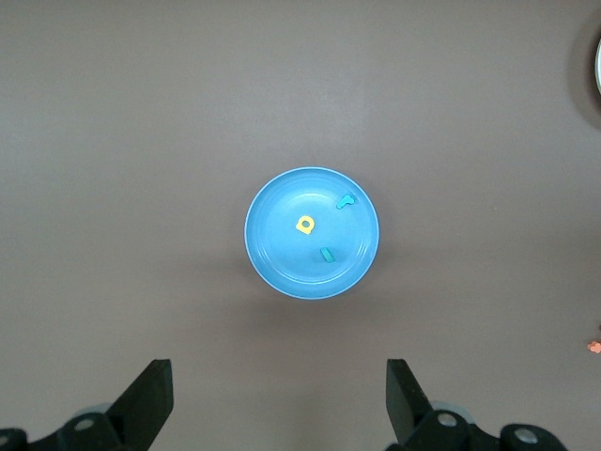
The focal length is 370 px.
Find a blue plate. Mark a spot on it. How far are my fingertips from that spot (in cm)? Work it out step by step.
Where the fingertips would meet: at (280, 367), depth ~ 16.4 cm
Blue plate: at (312, 230), depth ~ 55.2 cm
Ahead = object depth - fingertip depth = 55.2 - 16.4 = 38.8 cm
Right of the fingertips ~ 2.4 cm
Down from the fingertips ~ -6.1 cm
Straight-line distance = sqrt(ahead**2 + right**2 + down**2) = sqrt(38.8**2 + 2.4**2 + (-6.1)**2) = 39.3 cm
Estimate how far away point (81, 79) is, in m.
0.534
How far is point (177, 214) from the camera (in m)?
0.560
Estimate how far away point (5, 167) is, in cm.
55.5
